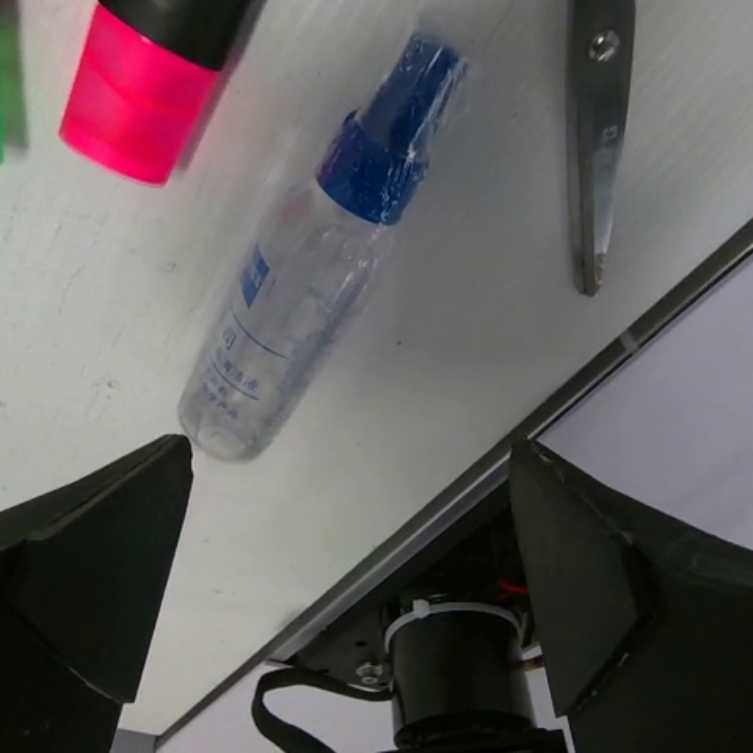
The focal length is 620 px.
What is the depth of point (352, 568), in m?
0.295
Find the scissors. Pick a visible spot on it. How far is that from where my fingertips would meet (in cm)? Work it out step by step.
Where the fingertips would meet: pixel (347, 451), depth ≈ 14.9 cm
Scissors: pixel (598, 77), depth ≈ 14.4 cm
Ahead = object depth - fingertip depth = 14.4 - 14.9 = -0.5 cm
Right of the fingertips ≈ 5.9 cm
Down from the fingertips ≈ -8.9 cm
Distance = √(ahead² + right² + down²) = √((-0.5)² + 5.9² + (-8.9)²) = 10.7 cm
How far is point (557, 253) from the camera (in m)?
0.179
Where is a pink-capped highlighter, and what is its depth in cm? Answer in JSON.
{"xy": [156, 54], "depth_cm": 12.6}
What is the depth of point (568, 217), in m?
0.171
